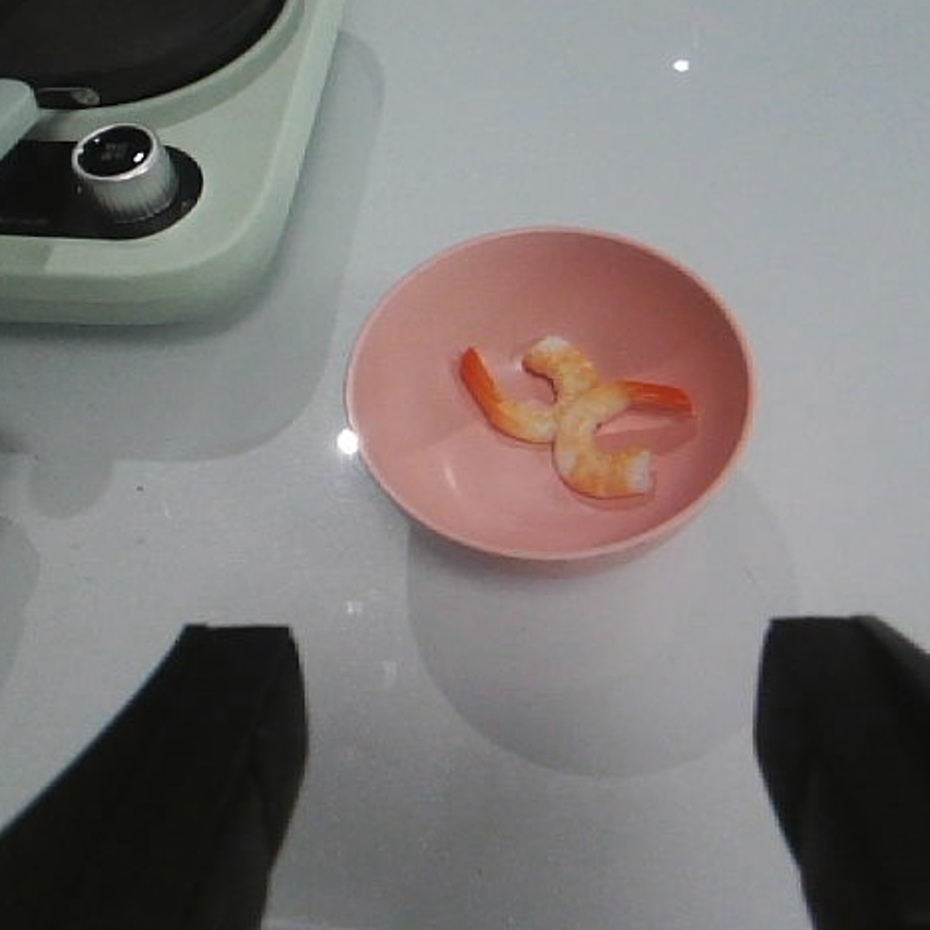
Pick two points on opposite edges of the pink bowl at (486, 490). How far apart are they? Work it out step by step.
Physical size ≈ 13.1 cm
Opposite edges: (347, 394), (753, 394)
Size in pixels = 753 - 347 = 406 px
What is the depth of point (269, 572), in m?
0.352
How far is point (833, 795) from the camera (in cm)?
8.9
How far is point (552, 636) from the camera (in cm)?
33.6
